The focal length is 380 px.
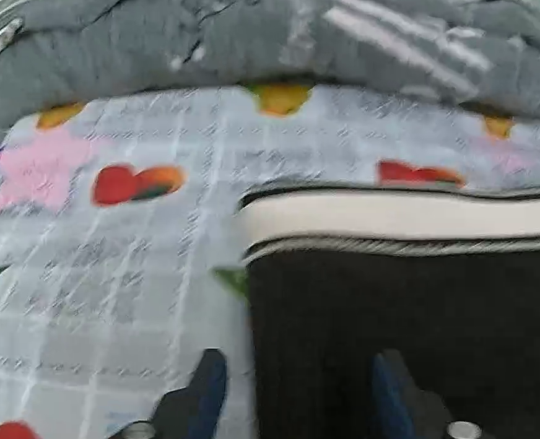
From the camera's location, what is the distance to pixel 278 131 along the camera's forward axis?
1.122 ft

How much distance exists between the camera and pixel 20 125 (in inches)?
14.00

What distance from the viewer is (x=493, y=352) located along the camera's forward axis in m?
0.140

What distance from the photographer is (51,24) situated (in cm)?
36.2

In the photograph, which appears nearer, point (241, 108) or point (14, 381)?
point (14, 381)

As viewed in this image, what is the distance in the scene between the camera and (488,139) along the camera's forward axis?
1.153ft

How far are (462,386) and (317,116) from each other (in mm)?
281

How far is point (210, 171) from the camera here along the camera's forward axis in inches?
12.34

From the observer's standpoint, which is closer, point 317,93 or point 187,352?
point 187,352

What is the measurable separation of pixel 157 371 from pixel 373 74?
0.327m

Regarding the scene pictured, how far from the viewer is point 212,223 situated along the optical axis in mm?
259

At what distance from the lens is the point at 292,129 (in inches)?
13.52

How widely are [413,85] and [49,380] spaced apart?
391 mm

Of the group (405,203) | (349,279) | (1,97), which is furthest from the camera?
(1,97)

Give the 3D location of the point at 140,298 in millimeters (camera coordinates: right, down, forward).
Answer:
(-75, 43, 206)

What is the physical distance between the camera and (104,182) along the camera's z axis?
0.304 m

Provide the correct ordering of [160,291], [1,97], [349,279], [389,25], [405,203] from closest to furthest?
[349,279] → [405,203] → [160,291] → [389,25] → [1,97]

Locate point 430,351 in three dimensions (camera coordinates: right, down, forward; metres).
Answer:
(0.063, 0.052, 0.135)

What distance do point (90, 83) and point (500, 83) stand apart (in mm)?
459

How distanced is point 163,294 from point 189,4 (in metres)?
0.327

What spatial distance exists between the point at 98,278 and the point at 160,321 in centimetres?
5.7

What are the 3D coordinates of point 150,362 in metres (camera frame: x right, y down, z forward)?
(-0.061, 0.069, 0.173)

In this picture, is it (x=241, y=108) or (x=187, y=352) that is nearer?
(x=187, y=352)
